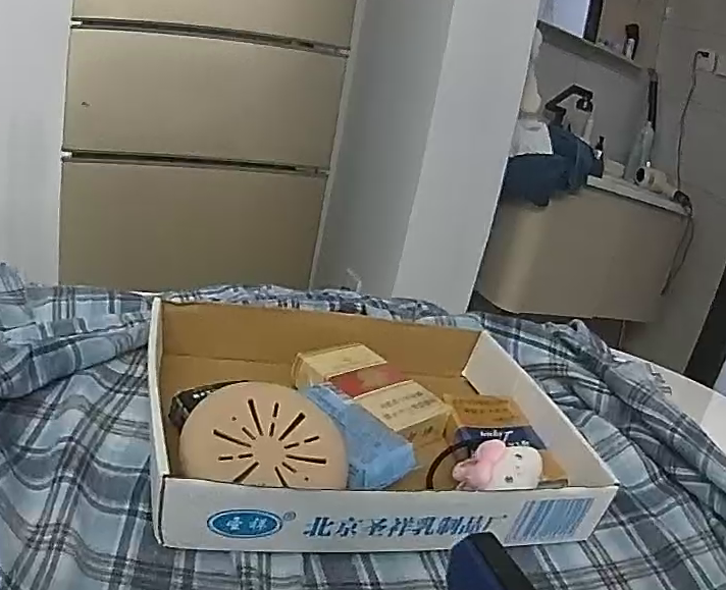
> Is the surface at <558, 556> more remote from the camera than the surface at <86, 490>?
yes
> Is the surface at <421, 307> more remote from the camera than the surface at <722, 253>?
no
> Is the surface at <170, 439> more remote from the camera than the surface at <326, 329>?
no
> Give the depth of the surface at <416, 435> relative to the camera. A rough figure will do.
approximately 36 cm
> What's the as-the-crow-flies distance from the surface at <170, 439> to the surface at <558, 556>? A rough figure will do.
approximately 22 cm
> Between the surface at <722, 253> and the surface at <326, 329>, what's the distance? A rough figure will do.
approximately 199 cm
